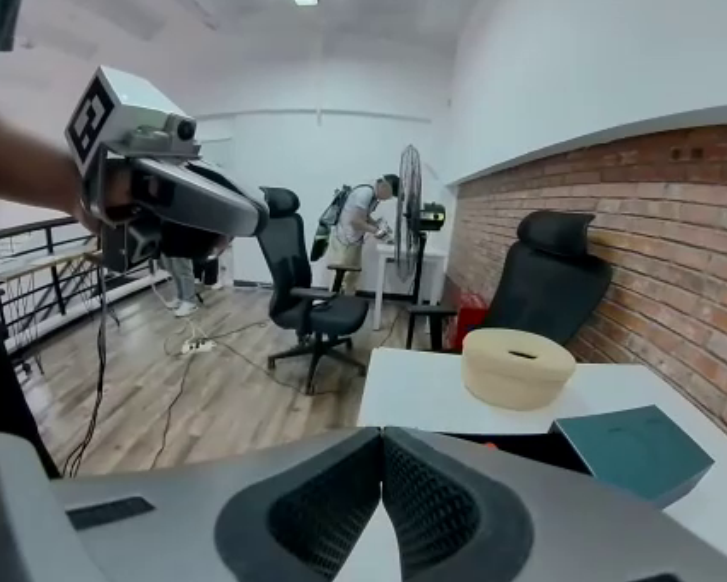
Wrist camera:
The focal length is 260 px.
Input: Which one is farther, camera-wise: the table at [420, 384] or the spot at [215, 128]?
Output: The spot at [215, 128] sits farther back.
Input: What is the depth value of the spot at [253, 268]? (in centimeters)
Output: 322 cm, roughly.
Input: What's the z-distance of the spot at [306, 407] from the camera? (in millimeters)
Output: 1372 mm from the camera.
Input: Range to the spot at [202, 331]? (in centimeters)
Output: I'd say 207 cm.
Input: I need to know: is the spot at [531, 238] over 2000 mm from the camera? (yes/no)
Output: no
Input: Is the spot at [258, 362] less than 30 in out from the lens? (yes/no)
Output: no
